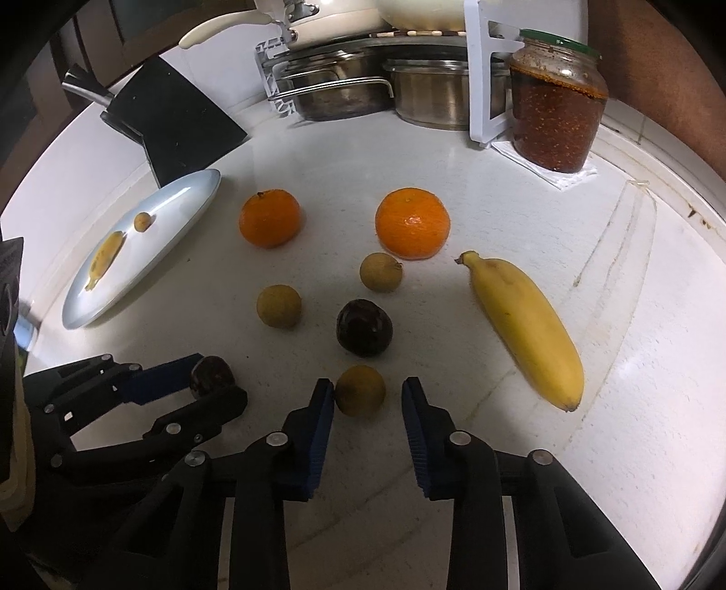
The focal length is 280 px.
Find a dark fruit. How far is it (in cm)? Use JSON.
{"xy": [364, 330], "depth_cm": 12.8}
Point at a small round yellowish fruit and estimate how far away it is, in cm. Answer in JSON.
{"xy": [381, 273], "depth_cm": 15.0}
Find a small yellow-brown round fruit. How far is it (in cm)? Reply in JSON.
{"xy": [278, 302], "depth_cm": 14.6}
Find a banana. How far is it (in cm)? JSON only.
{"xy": [517, 310], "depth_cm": 11.7}
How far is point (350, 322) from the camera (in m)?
0.131
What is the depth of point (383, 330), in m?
0.129
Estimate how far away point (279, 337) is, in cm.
15.8
